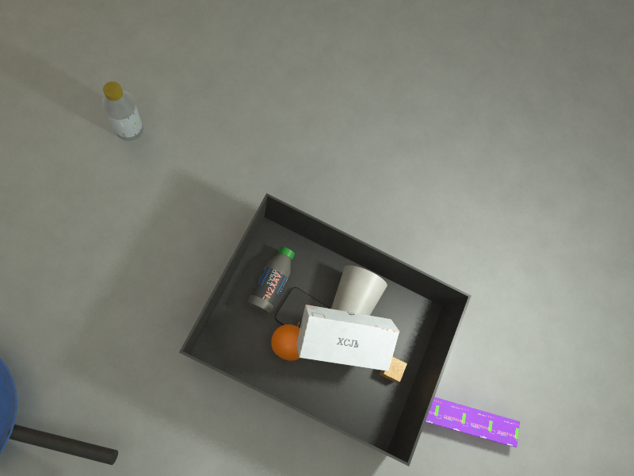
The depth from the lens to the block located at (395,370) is 35 in.
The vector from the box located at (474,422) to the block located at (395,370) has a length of 7 in.
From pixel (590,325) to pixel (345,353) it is 22 in.
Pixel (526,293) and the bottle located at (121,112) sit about 34 in from each other.
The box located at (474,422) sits 35 in from the camera.
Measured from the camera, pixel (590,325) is 40 in away.
